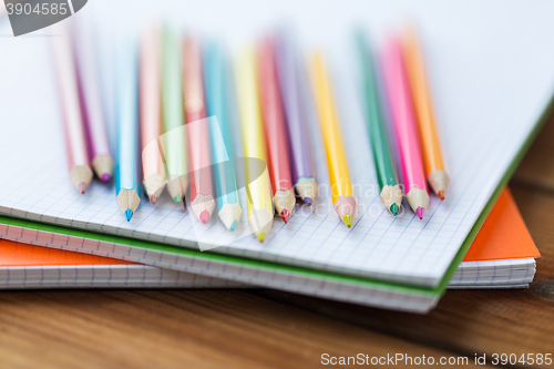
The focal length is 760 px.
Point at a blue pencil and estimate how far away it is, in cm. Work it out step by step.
Pixel: (222, 136)
Edges: (211, 43), (231, 229)
Size in pixels = sqrt((231 - 211)**2 + (229 - 43)**2) = 187 px
Real size ~ 6.7 cm
Depth = focal length * real size / size in pixels = 760 * 6.7 / 187 = 27.2 cm
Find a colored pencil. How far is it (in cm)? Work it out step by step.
Pixel: (253, 146)
Edges: (246, 49), (262, 239)
Size in pixels = sqrt((262 - 246)**2 + (239 - 49)**2) = 191 px
Real size ~ 6.7 cm
Depth = focal length * real size / size in pixels = 760 * 6.7 / 191 = 26.7 cm
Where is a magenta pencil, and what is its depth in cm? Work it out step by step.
Pixel: (403, 126)
Edges: (390, 38), (421, 217)
Size in pixels = sqrt((421 - 390)**2 + (217 - 38)**2) = 182 px
Real size ~ 6.9 cm
Depth = focal length * real size / size in pixels = 760 * 6.9 / 182 = 28.8 cm
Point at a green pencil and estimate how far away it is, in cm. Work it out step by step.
Pixel: (378, 132)
Edges: (358, 32), (393, 214)
Size in pixels = sqrt((393 - 358)**2 + (214 - 32)**2) = 185 px
Real size ~ 6.8 cm
Depth = focal length * real size / size in pixels = 760 * 6.8 / 185 = 27.9 cm
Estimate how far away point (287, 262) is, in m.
0.232
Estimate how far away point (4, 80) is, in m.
0.318
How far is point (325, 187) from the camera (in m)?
0.263
